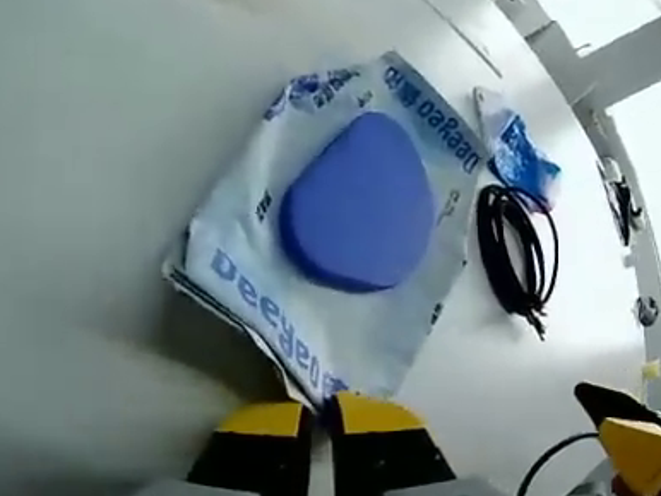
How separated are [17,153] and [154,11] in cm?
9.7

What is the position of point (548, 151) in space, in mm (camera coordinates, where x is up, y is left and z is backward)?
(155, -358, -497)

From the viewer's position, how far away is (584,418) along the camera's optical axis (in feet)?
1.081

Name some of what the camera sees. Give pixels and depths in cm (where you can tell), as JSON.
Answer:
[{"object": "coiled black cable", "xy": [519, 248]}, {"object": "small blue packet", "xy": [512, 149], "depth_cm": 31.7}, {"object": "clear printed bag", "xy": [338, 231]}]

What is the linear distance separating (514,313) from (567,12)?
387.2 cm

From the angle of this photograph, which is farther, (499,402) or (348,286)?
(499,402)

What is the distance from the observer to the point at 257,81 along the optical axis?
0.520 feet

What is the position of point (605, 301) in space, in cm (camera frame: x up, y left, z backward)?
(-10.5, -51.2, -52.4)

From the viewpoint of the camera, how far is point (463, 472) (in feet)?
0.560

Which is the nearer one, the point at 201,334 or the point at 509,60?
the point at 201,334

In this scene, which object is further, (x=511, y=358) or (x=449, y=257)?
(x=511, y=358)

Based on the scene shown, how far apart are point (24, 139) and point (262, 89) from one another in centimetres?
11.0

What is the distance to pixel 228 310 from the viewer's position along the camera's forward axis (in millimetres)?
107

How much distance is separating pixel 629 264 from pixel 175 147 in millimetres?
1509

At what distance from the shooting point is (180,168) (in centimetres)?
12.4

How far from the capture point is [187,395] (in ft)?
0.340

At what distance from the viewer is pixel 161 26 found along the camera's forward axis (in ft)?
0.434

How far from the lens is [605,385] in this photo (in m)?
0.424
